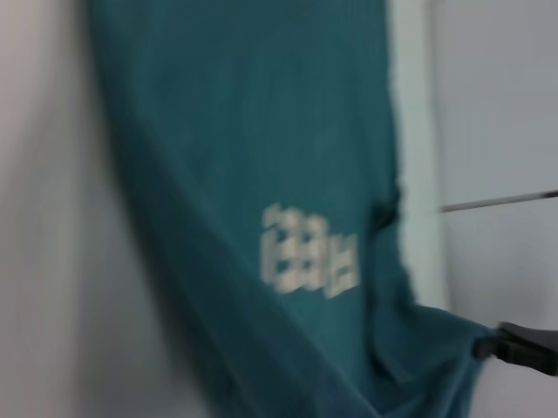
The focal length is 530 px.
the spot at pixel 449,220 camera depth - 35.1 in
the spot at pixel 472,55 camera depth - 35.8 in
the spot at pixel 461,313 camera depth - 34.1 in
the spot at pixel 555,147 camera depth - 32.6 in
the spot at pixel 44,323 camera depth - 7.5 in
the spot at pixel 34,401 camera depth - 7.2 in
